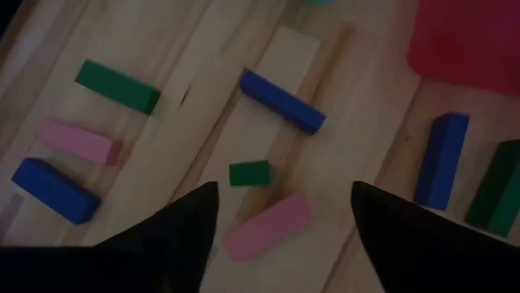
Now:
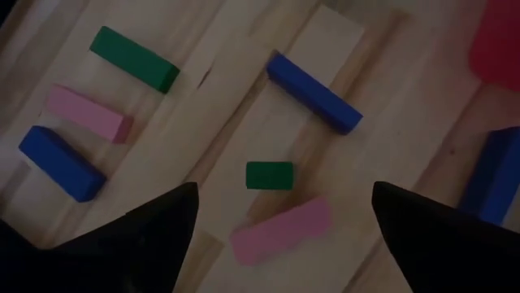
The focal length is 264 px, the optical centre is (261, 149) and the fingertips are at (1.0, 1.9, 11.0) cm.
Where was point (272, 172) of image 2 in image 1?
[251, 172]
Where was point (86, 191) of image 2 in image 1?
[82, 213]
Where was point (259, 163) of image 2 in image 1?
[240, 165]
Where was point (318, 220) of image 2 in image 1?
[299, 212]
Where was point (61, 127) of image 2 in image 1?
[52, 156]
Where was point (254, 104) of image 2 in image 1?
[232, 115]
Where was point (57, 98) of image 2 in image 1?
[46, 129]
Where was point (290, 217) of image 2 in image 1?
[274, 212]
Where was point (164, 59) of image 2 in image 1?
[146, 84]
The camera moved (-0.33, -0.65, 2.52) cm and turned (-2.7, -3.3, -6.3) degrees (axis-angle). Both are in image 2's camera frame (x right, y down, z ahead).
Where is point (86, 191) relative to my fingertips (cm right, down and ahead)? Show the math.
Same point in image 1: (82, 213)
Lens distortion: small
With the camera's turn undone = (82, 213) rotated by (2.7, 3.3, 6.3) degrees = (100, 180)
Parallax in x = 100 - 86 = 14 px
Pixels from centre = 100 - 261 = -161 px
Depth = (focal length × move right - pixels from centre × move ahead) / parallax = (264 × (-0.33) - (-161) × 2.52) / 14 = (-87.12 - (-405.72)) / 14 = 318.6 / 14 = 22.8 cm
Right of the camera ≈ -15.3 cm
Down from the camera ≈ 3.7 cm
Offset = (right, down, depth) - fingertips = (-15.3, 3.7, 22.8) - (1.0, 1.9, 11.0) = (-16.3, 1.8, 11.8) cm
Between the fingers? no
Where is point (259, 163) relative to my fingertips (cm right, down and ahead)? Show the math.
Same point in image 1: (240, 165)
Lens distortion: small
With the camera's turn undone = (240, 165) rotated by (2.7, 3.3, 6.3) degrees = (254, 151)
Parallax in y = 151 - 163 = -12 px
Pixels from centre = 151 - 149 = 2 px
Depth = (focal length × move down - pixels from centre × move ahead) / parallax = (264 × (-0.65) - 2 × 2.52) / (-12) = (-171.6 - 5.04) / (-12) = -176.64 / (-12) = 14.7 cm
Right of the camera = (x - centre x) × depth / focal length = (259 - 261) × 14.7 / 264 = -0.1 cm
Down from the camera = (y - centre y) × depth / focal length = (163 - 149) × 14.7 / 264 = 0.8 cm
Offset = (right, down, depth) - fingertips = (-0.1, 0.8, 14.7) - (1.0, 1.9, 11.0) = (-1.1, -1.1, 3.7) cm
Between the fingers? no
